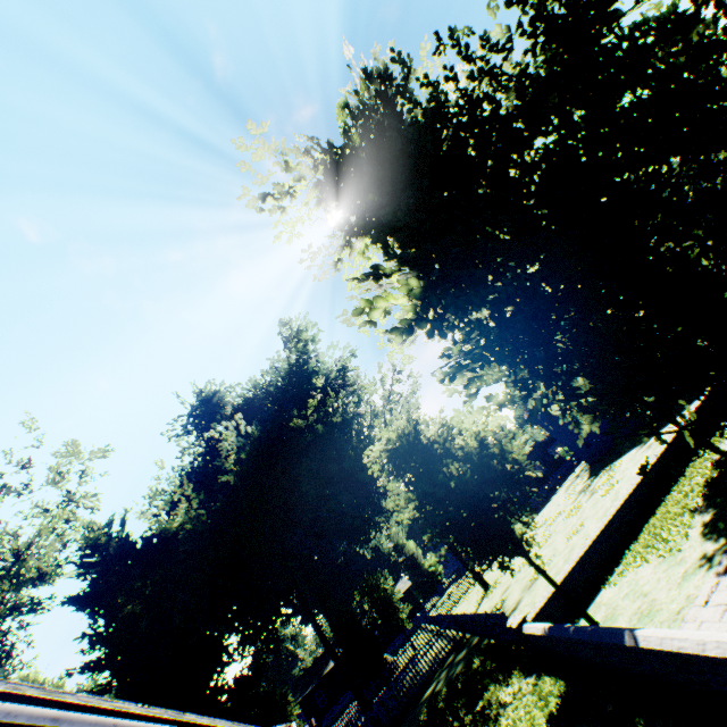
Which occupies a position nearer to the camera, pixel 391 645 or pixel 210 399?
pixel 210 399

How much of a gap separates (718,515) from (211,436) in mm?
40873

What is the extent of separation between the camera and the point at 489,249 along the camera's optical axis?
3.61 metres

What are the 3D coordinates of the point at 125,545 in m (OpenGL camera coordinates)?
(-19.36, -14.84, -29.58)

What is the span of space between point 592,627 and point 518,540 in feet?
12.9

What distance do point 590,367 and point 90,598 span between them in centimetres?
3729

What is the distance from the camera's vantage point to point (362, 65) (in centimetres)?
552

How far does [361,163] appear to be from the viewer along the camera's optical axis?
439 centimetres

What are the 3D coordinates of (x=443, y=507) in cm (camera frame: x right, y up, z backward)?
(237, -426, -1077)

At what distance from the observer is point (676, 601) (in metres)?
7.34

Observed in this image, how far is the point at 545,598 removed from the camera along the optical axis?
11188 mm

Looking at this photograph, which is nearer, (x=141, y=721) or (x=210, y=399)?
(x=141, y=721)

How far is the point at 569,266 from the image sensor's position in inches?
111

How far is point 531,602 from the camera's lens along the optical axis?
15562 millimetres

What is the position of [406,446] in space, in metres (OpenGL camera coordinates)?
(1.38, -2.71, -11.78)

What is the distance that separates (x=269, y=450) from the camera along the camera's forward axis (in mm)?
28500

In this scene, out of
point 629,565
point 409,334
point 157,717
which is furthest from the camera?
point 629,565

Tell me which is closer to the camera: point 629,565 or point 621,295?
point 621,295

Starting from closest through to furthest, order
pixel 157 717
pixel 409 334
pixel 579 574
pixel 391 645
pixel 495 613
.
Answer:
pixel 409 334 < pixel 157 717 < pixel 579 574 < pixel 495 613 < pixel 391 645

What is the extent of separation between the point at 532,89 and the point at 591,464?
1549 inches

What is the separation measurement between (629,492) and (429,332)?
532 inches

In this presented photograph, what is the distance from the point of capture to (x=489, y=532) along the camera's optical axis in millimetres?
10961

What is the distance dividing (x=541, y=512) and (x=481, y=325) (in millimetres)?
39855
